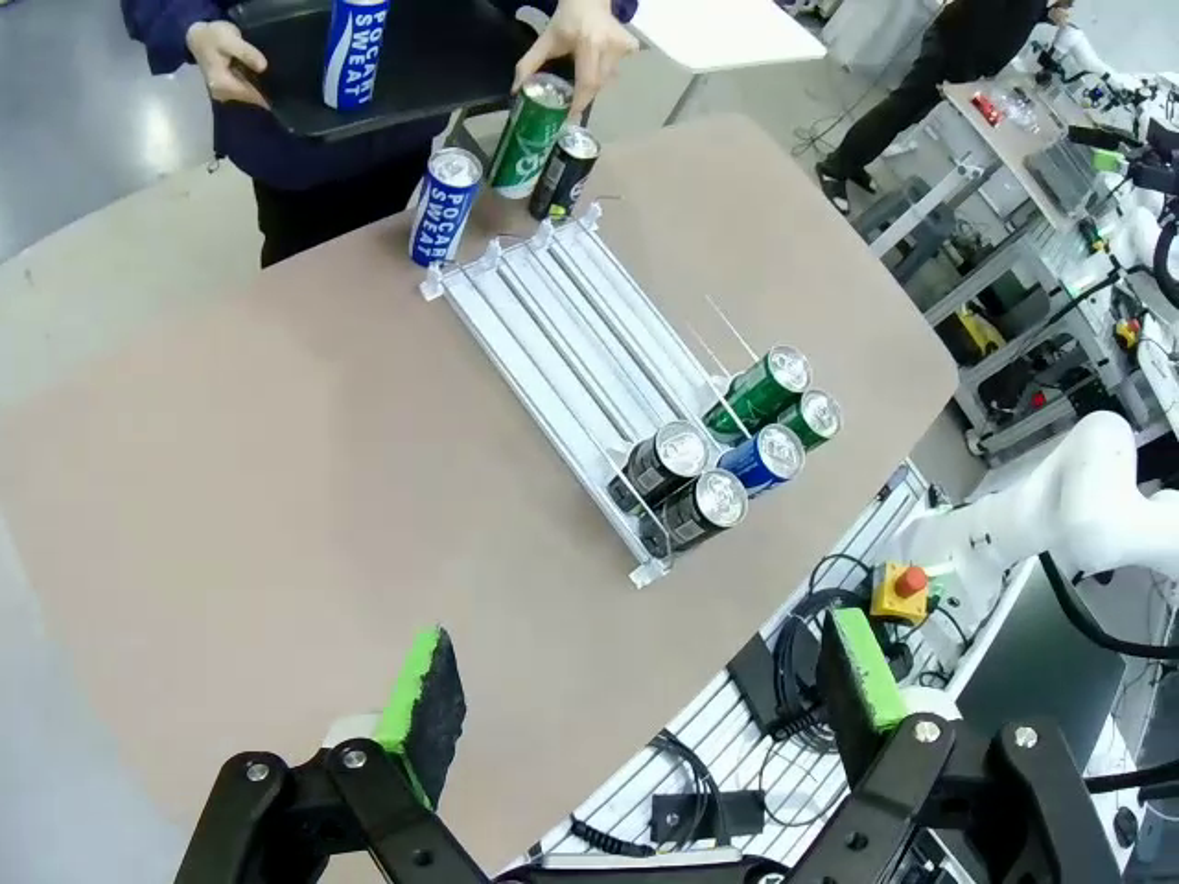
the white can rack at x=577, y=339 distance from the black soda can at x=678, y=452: 0.21 m
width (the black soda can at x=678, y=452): 0.05 m
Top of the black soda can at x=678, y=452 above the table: 0.13 m
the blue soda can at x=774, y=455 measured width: 0.06 m
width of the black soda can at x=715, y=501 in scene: 0.05 m
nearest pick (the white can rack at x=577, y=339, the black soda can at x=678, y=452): the black soda can
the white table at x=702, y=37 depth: 1.12 m
